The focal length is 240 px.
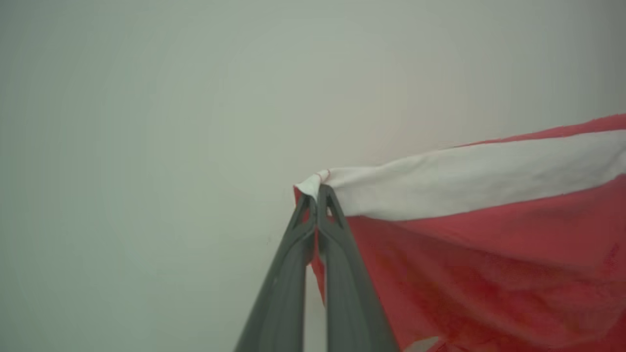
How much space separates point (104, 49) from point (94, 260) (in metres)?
0.17

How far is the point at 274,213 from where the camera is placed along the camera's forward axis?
0.23 m

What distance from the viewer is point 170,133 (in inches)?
7.56

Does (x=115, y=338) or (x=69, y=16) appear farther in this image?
(x=115, y=338)

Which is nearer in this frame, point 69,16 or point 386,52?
point 69,16

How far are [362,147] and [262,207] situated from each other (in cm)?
12.0

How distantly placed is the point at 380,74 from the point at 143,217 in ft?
0.97

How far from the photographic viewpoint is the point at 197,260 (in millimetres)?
212

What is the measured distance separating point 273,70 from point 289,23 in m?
0.04

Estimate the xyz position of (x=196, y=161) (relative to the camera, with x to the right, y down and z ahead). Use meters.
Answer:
(-0.101, -0.022, 0.201)

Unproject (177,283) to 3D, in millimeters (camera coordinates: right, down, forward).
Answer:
(-123, 88, 209)

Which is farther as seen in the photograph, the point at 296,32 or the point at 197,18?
the point at 296,32

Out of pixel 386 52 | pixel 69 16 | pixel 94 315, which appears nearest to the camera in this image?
pixel 69 16

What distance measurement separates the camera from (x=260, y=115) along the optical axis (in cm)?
21.1

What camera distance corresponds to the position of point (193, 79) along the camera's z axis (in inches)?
7.54

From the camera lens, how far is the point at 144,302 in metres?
0.20

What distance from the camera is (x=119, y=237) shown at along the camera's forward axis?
0.624 ft

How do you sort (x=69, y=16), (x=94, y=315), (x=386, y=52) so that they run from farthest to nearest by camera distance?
1. (x=386, y=52)
2. (x=94, y=315)
3. (x=69, y=16)

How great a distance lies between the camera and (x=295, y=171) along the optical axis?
0.748 ft

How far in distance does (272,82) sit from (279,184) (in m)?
0.09

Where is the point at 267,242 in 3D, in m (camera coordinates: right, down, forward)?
(-0.045, 0.054, 0.229)

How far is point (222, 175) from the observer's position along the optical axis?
209mm

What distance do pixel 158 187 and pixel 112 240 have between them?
0.06 m
